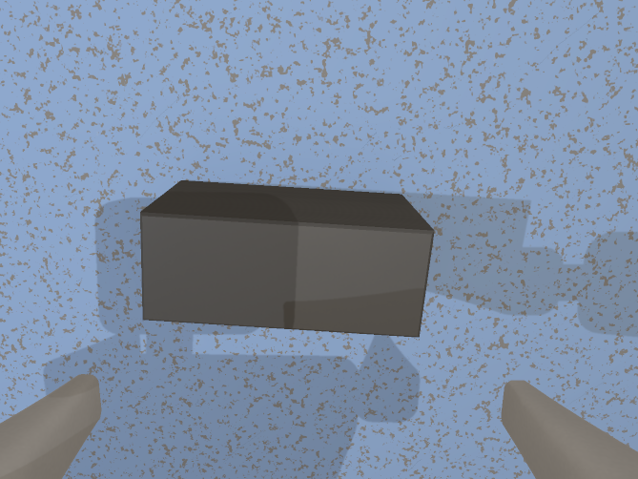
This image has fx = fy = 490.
Relative to my fingertips, how far to the side is pixel column 234, row 180? (Unit: meters) A rough figure will do. Just the number. Use signs: + is left.
0.03
How far ahead of the fingertips is the block, measured along the gripper's pointing direction? (Unit: meters) A rough figure will do. Just the number.
0.05
I want to know the distance between the gripper fingertips and pixel column 367, row 146. (Unit: meters) A rough figure will do. Just the number.
0.11
How do I reposition the tool tip sideways and up or down so it's aimed at the block? (Unit: meters) A rough figure will do. Just the number. Count left and up as positive.
[0.00, 0.02]
